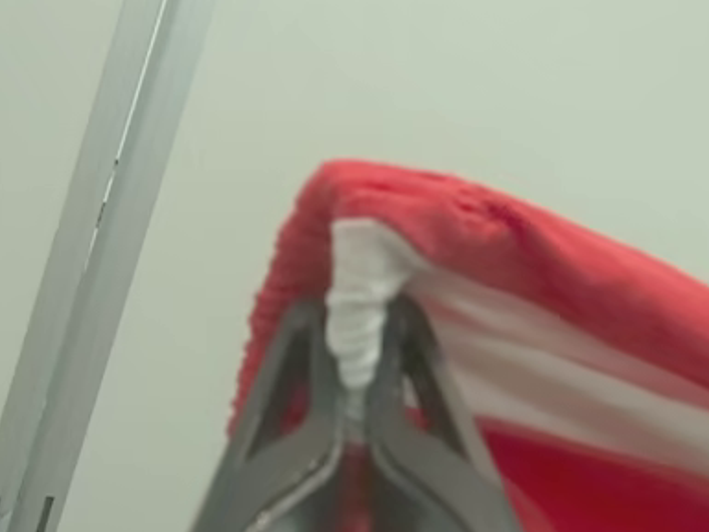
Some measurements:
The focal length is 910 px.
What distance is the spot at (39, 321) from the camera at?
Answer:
71.0 centimetres
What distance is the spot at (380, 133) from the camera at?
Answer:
89.9 centimetres
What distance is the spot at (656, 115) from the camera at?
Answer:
119.1 centimetres
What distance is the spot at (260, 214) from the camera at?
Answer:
81.5 centimetres
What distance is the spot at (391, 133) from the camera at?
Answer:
91.0 centimetres
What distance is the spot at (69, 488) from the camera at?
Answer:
75.4 centimetres
